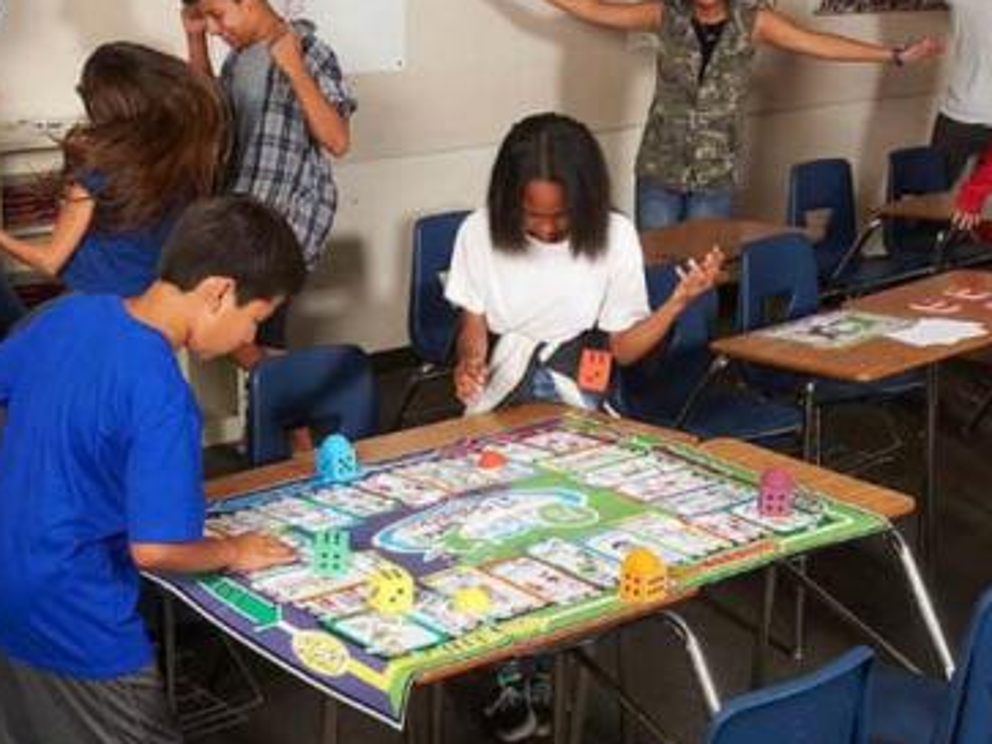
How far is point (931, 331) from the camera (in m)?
4.535
